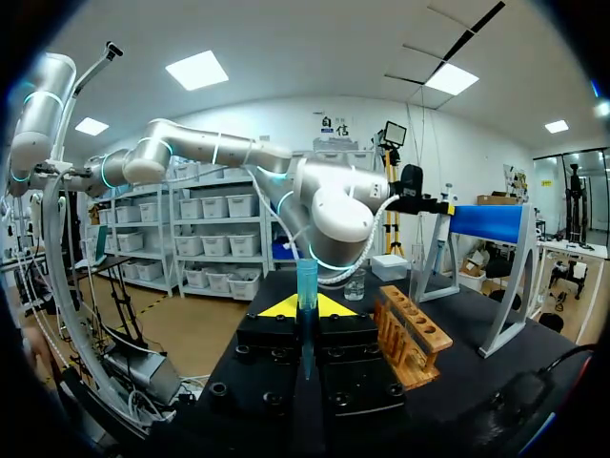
Which of these two is further from the camera: the spot at pixel (370,288), the spot at pixel (450,151)?
Answer: the spot at pixel (450,151)
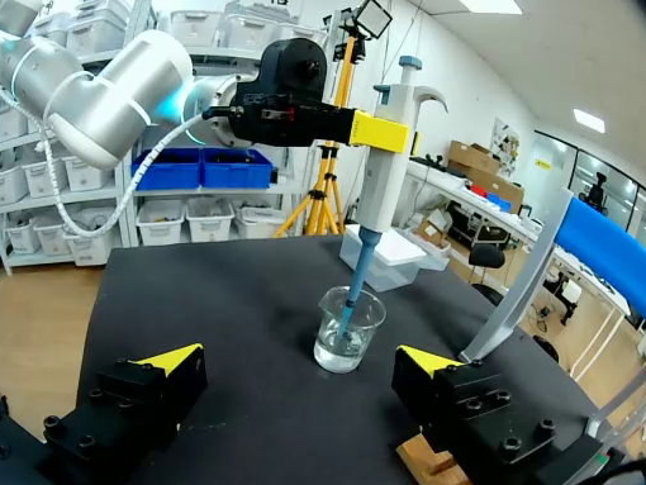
Which of these two is further from the camera: the spot at pixel (166,228), the spot at pixel (485,94)?
Answer: the spot at pixel (485,94)
